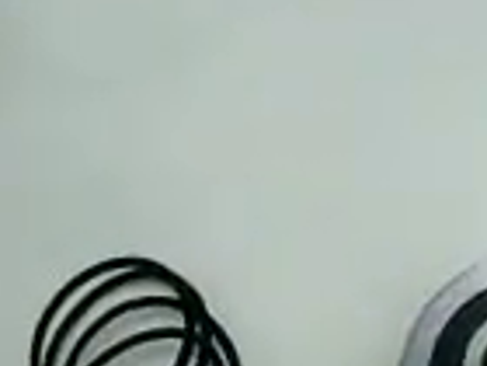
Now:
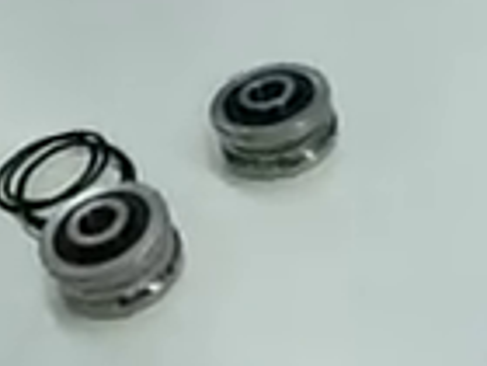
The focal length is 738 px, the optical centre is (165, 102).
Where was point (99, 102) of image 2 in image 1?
[203, 195]
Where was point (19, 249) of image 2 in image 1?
out of view
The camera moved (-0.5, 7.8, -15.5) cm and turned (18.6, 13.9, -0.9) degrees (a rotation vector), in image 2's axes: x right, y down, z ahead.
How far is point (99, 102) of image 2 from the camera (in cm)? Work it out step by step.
Match in image 1: (203, 195)
Lens distortion: small
With the camera's turn undone = (203, 195) rotated by (-18.6, -13.9, 0.9) degrees = (11, 463)
Parallax in y = 463 - 102 = 361 px
Pixels from centre = 463 - 102 = 361 px
Depth = (focal length * move down - pixels from centre * move ahead) / parallax = (738 * 7.8 - 361 * (-15.5)) / 361 = (5756.4 - (-5595.5)) / 361 = 11351.9 / 361 = 31.4 cm
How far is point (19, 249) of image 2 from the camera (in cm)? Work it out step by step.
Match in image 1: out of view, so can't triangulate
Depth by eye ≈ 25.0 cm
